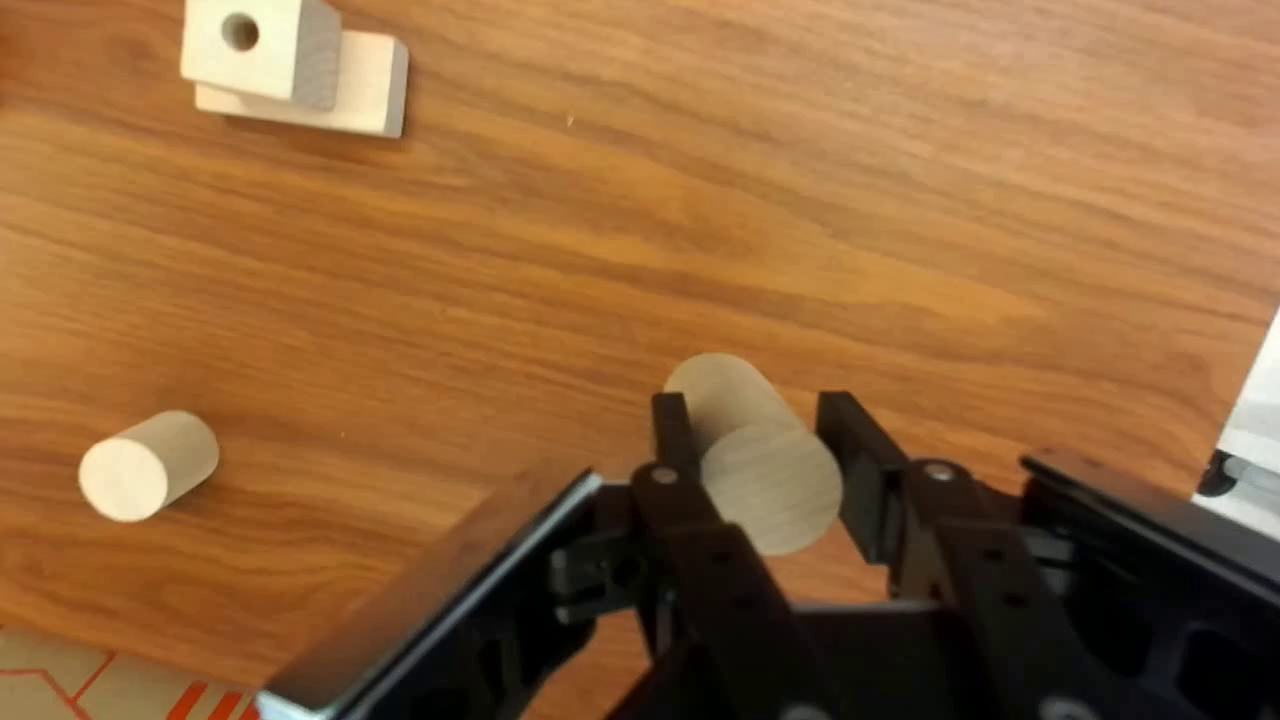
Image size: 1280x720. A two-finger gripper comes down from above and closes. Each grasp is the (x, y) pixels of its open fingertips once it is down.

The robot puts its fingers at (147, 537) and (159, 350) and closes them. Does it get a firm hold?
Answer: Yes

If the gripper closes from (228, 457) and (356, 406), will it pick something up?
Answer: No

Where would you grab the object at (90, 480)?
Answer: [[136, 391], [217, 510]]

